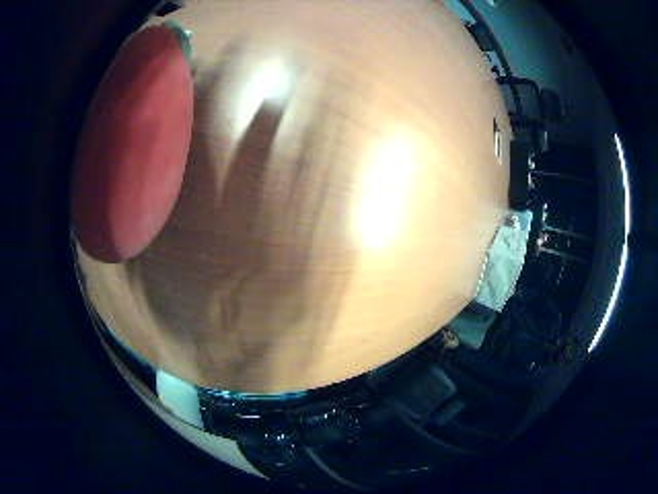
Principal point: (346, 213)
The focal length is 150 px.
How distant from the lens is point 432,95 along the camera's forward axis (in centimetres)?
16.6

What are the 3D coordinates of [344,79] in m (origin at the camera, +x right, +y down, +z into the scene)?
(-0.003, -0.112, 0.107)

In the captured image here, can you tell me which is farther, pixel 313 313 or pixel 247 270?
pixel 313 313

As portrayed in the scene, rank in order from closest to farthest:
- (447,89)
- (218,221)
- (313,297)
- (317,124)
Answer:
(218,221), (317,124), (313,297), (447,89)

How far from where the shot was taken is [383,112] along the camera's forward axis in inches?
5.17

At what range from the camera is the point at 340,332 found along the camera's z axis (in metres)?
0.153

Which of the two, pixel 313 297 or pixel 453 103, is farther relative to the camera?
pixel 453 103

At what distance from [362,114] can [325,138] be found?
0.044 metres

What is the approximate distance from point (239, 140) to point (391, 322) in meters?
0.287

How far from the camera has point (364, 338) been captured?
0.178 meters

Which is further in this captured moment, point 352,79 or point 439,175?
point 439,175

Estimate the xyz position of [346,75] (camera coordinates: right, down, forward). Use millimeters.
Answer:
(-1, -118, 107)

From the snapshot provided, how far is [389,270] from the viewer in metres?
0.172

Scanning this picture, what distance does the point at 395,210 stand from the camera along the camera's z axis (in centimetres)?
15.8

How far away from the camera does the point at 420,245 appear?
0.195 meters

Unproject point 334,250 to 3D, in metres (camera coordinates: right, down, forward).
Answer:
(-0.012, 0.035, 0.130)

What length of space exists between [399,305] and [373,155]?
213 millimetres

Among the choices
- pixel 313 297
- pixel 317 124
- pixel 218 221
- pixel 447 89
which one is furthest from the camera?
pixel 447 89

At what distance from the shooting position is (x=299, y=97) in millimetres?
94

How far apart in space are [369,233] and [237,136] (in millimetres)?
133

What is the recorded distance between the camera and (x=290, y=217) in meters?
0.108

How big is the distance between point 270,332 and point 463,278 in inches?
19.10

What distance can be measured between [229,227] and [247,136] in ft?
0.203
